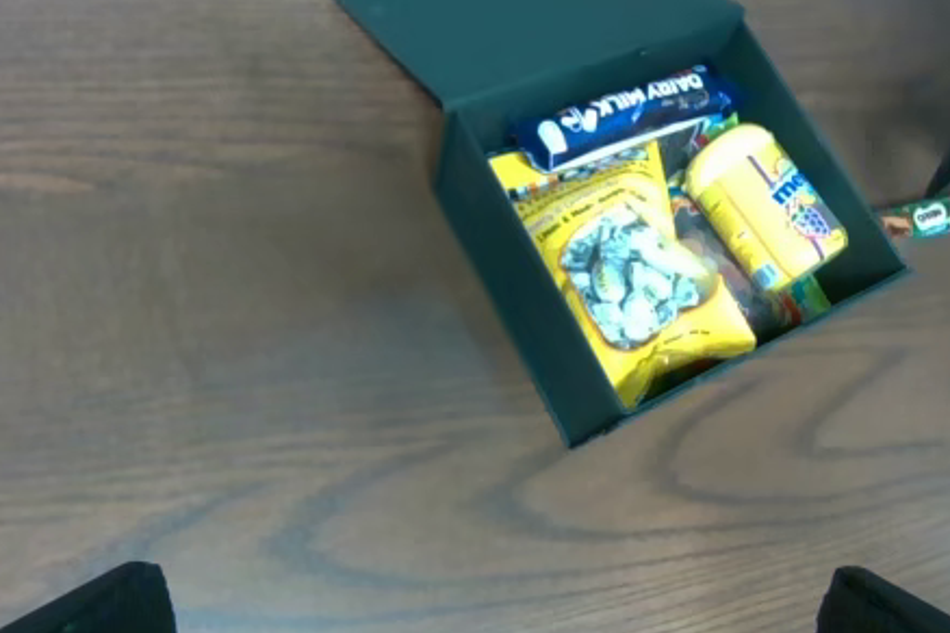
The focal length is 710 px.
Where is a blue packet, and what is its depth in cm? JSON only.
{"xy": [567, 137], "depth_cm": 40.1}
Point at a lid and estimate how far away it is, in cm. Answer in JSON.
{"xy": [486, 24], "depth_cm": 46.4}
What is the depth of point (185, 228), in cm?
39.5
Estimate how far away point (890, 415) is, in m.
0.45
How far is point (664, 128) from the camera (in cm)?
42.3
